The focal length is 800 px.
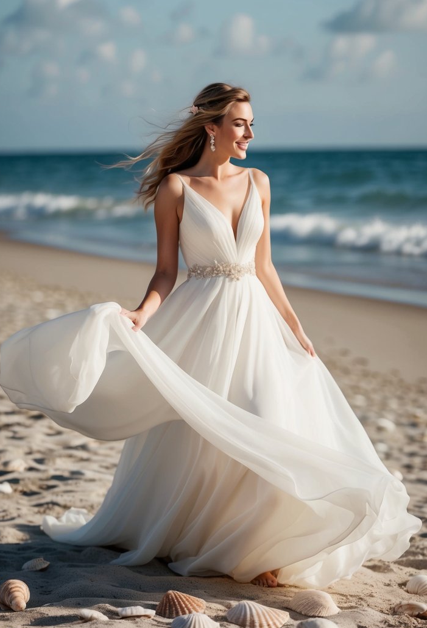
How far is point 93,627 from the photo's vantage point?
283 cm

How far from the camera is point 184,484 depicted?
3.71 m

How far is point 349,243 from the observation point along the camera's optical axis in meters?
20.2

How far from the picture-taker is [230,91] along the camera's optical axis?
3930 mm

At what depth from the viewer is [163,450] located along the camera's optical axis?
12.5 feet

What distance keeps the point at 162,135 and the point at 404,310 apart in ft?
24.9

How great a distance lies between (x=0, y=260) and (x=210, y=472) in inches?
562

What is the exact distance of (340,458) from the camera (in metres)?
3.31

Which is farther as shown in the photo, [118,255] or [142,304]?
[118,255]

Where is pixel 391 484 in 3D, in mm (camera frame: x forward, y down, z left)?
(3514, 744, -780)

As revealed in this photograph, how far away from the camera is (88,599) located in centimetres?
321

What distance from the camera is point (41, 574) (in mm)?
3666

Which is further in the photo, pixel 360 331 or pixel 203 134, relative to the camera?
pixel 360 331

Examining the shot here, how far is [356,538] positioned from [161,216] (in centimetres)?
174

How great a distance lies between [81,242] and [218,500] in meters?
17.8

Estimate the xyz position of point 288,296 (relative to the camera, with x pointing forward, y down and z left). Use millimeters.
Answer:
(12192, -262, -1147)

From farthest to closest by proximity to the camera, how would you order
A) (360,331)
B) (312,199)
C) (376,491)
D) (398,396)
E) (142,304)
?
(312,199), (360,331), (398,396), (142,304), (376,491)

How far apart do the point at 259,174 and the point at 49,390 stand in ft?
5.09

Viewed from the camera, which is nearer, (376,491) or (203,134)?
(376,491)

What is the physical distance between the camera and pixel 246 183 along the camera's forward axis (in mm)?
4014

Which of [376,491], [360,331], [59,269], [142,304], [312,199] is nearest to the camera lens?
[376,491]

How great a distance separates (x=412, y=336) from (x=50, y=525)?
22.2 ft

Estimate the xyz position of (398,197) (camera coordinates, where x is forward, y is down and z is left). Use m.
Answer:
(26.60, -3.90, -6.21)
